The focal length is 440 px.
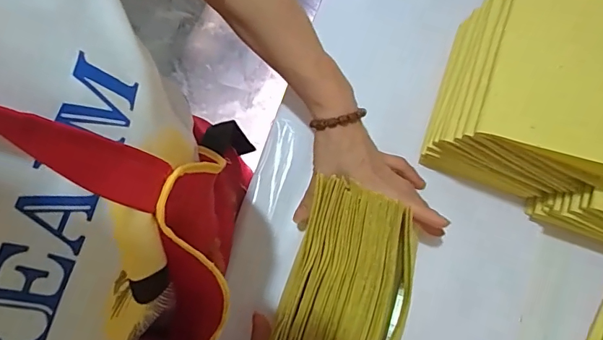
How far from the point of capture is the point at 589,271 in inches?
17.81

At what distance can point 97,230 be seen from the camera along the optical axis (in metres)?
0.188

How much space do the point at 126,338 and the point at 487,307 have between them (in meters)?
0.381

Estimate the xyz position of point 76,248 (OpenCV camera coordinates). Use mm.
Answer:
(-93, 32, 183)

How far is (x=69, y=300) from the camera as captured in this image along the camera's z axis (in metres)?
0.184

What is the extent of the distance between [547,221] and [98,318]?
16.81 inches

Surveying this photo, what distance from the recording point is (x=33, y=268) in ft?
0.572

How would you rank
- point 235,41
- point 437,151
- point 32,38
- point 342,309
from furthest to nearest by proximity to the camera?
point 235,41 > point 437,151 > point 342,309 > point 32,38

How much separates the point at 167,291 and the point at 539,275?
38.9cm

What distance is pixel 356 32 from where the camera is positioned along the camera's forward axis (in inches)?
22.78

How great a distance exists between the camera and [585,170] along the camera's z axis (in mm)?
348

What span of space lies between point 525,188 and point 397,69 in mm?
228

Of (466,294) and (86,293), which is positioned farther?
(466,294)

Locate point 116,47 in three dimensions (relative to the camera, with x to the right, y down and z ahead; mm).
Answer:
(-84, -55, 196)

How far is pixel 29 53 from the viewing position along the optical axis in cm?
16.7

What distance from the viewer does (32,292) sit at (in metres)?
0.174

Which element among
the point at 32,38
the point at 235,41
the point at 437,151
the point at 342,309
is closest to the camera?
the point at 32,38

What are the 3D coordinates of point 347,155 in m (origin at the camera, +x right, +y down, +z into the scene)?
(0.041, -0.014, 0.398)

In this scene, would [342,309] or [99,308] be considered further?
[342,309]

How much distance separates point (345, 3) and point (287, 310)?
1.319ft

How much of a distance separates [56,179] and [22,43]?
5.4 cm

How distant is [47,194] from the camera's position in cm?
17.6

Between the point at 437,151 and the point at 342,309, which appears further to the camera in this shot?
the point at 437,151
